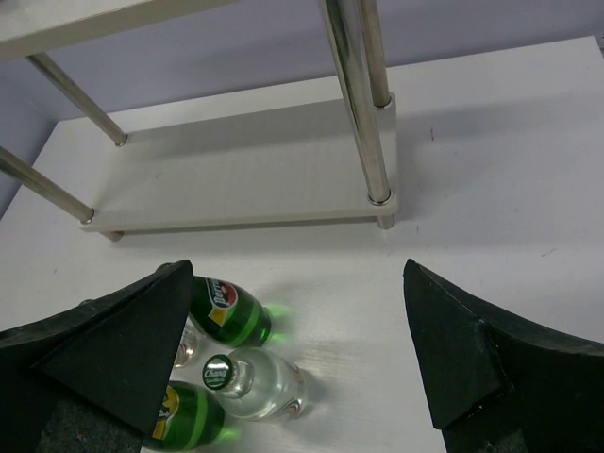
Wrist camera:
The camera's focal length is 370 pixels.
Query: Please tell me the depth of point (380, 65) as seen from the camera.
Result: 46.8 centimeters
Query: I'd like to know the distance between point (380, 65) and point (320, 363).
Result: 37.6 centimeters
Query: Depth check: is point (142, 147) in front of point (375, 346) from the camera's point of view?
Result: no
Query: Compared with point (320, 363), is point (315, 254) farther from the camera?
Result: yes
